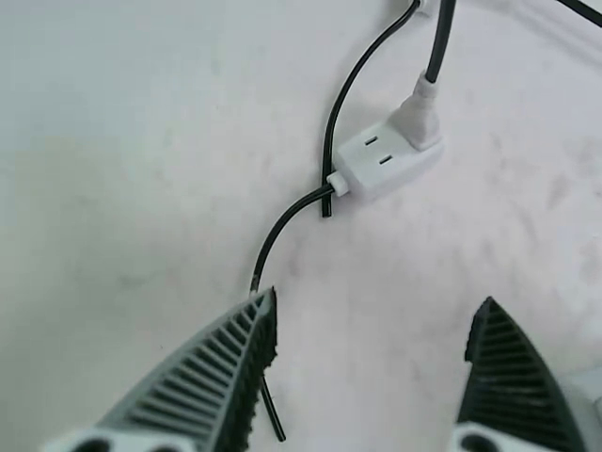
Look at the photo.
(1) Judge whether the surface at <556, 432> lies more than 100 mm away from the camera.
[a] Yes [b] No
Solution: [b] No
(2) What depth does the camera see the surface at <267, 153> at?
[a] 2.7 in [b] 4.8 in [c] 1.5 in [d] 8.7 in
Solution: [d] 8.7 in
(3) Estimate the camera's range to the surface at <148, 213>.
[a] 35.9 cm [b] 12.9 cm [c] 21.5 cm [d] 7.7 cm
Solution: [c] 21.5 cm
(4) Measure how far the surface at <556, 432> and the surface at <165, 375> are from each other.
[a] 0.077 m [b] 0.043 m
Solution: [a] 0.077 m
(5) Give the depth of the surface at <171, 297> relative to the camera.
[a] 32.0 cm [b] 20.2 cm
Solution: [b] 20.2 cm
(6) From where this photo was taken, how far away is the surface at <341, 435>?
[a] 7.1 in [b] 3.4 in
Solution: [a] 7.1 in
